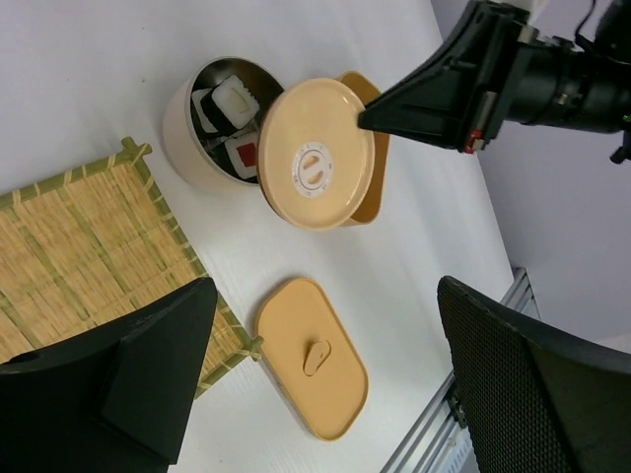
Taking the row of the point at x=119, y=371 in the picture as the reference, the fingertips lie above it.
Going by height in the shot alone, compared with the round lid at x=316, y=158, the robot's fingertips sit lower.
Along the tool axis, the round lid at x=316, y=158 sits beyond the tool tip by 0.153 meters.
